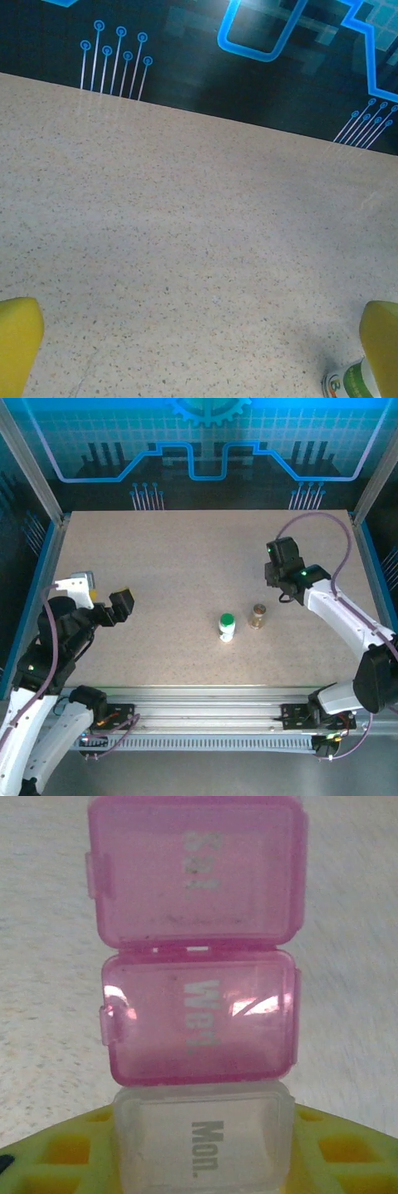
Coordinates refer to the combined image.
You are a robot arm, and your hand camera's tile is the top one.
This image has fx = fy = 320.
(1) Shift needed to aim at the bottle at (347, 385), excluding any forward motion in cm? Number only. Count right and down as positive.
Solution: [16.4, 27.1]
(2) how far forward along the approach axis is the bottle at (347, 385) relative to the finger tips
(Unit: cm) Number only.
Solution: 15.7
